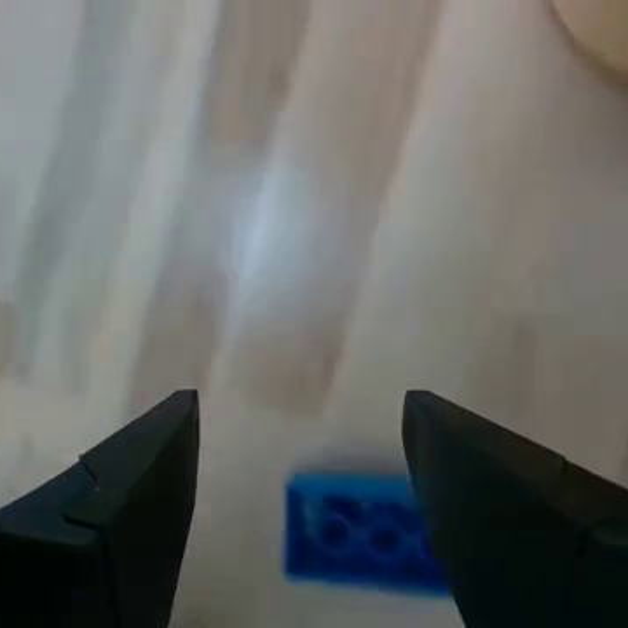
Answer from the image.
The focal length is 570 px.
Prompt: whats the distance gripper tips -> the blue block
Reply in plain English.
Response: 9.7 centimetres in a straight line.

